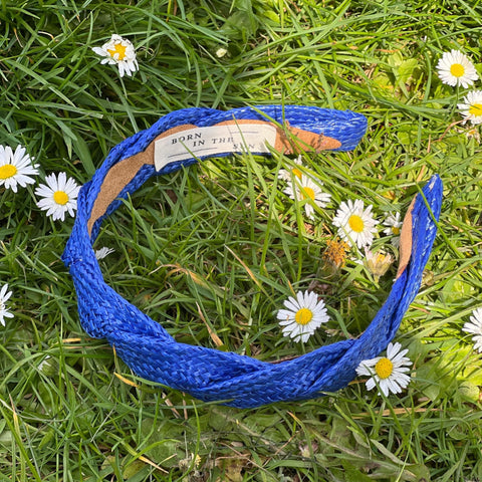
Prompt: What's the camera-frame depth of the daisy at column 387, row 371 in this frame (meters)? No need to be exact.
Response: 0.39 meters.

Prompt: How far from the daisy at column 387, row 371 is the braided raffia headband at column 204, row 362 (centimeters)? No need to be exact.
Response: 7 centimeters.

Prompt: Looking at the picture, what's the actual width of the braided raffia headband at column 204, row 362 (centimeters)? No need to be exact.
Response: 14 centimeters.

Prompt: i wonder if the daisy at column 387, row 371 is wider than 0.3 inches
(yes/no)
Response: Yes.

